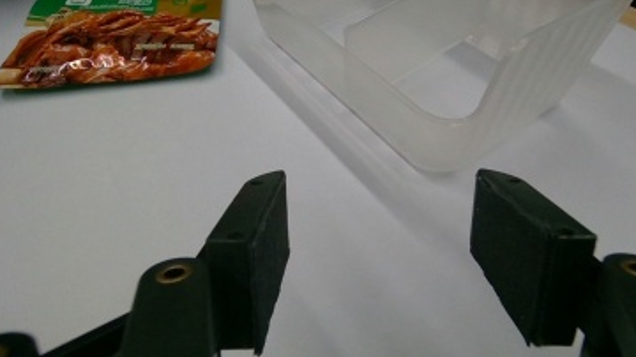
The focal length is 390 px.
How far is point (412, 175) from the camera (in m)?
0.23
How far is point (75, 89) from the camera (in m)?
0.28
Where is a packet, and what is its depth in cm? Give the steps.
Position in the image: (122, 23)
Edge pixels: (25, 23), (219, 23)
Apparent size = 219 - 25 = 194 px
Actual size: about 16.4 cm
Distance = focal length * actual size / apparent size = 390 * 16.4 / 194 = 33.0 cm
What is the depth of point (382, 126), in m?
0.23
